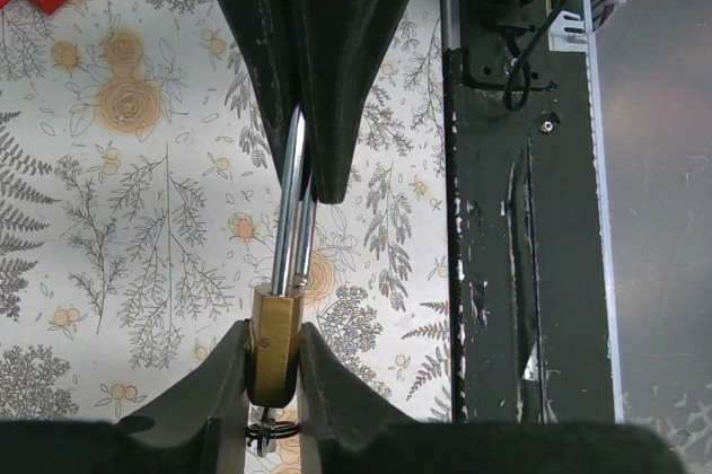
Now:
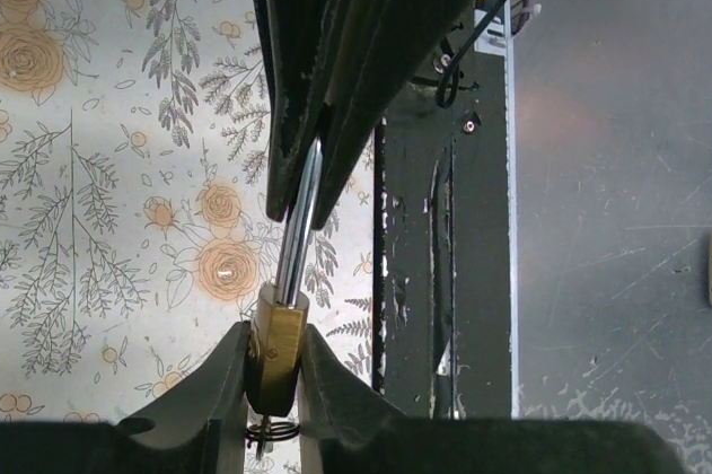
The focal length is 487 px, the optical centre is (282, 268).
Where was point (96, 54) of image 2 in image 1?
[186, 95]
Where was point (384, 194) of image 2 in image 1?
[457, 200]
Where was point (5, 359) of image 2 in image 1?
[116, 354]
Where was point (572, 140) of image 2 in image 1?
[675, 130]
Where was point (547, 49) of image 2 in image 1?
[638, 38]
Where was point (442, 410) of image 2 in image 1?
[531, 416]
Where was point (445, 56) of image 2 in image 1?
[514, 60]
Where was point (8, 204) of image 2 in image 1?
[118, 225]
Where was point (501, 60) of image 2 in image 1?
[582, 56]
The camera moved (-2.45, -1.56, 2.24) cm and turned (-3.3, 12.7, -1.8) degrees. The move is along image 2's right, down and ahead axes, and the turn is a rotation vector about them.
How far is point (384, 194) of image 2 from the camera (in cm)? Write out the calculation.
In image 1: (457, 200)
Lens distortion: small
Corrected for the turn = (457, 200) rotated by (3.3, -12.7, 1.8) degrees = (346, 179)
Shift in x = 346 - 384 = -38 px
Pixels from centre = 346 - 282 = 64 px
Depth = (focal length * move right - pixels from centre * move ahead) / shift = (487 * (-2.45) - 64 * 2.24) / (-38) = (-1193.15 - 143.36) / (-38) = -1336.51 / (-38) = 35.2 cm
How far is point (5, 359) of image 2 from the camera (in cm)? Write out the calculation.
In image 1: (116, 354)
Lens distortion: small
Corrected for the turn = (116, 354) rotated by (3.3, -12.7, 1.8) degrees = (-17, 325)
Shift in y = 325 - 359 = -34 px
Pixels from centre = 325 - 268 = 57 px
Depth = (focal length * move down - pixels from centre * move ahead) / shift = (487 * (-1.56) - 57 * 2.24) / (-34) = (-759.72 - 127.68) / (-34) = -887.4 / (-34) = 26.1 cm
